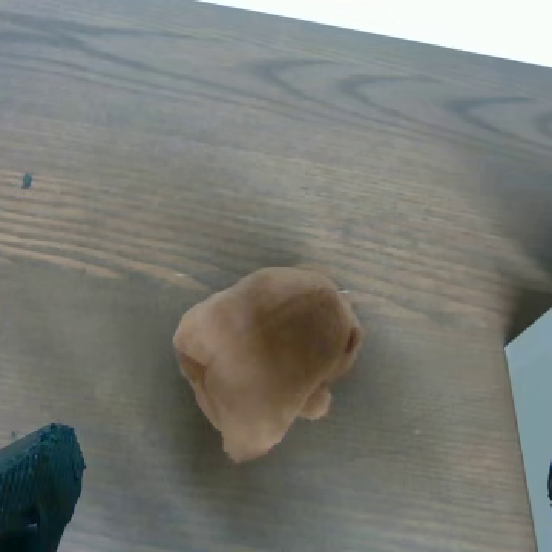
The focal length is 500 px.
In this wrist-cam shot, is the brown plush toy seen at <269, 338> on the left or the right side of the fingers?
left

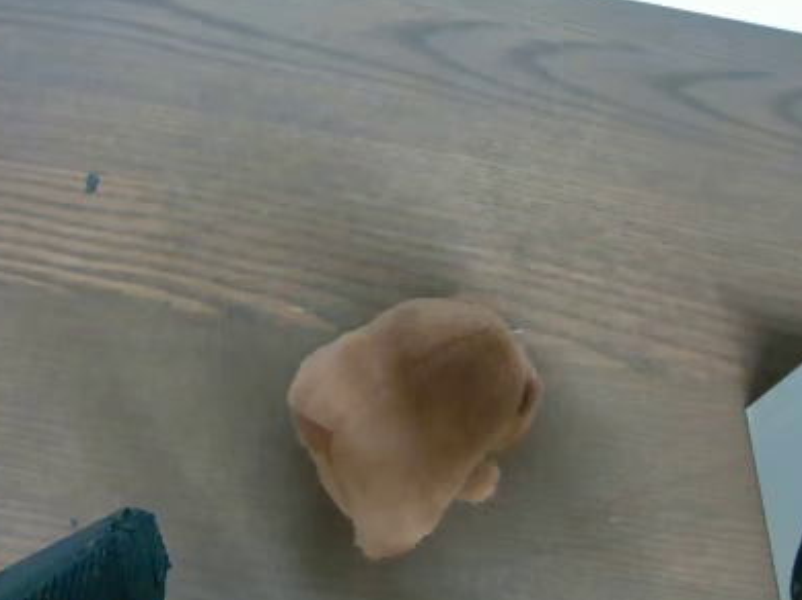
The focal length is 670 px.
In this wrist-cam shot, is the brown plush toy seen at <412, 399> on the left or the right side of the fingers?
left

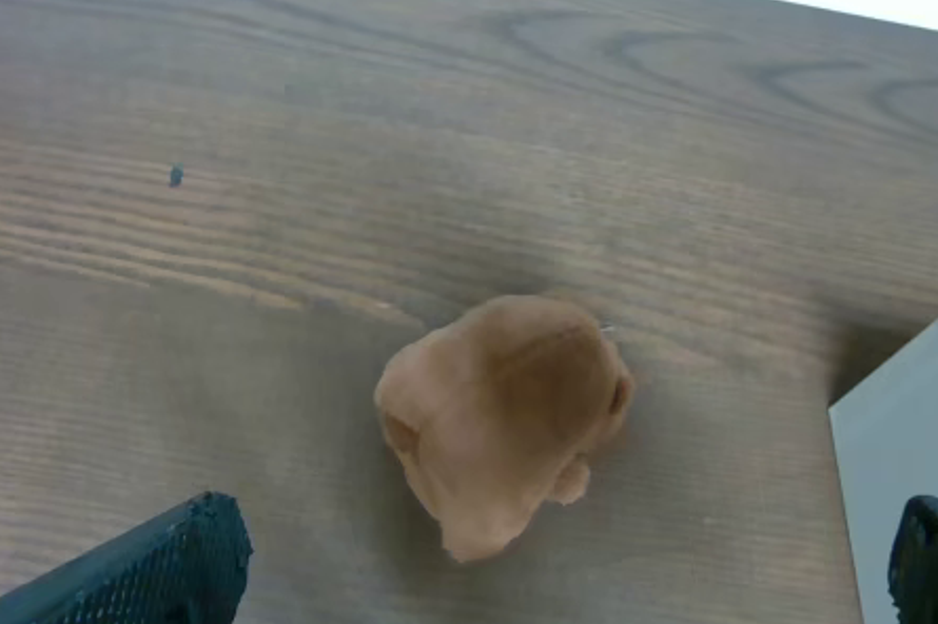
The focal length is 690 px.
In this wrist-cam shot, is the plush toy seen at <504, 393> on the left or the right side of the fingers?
left

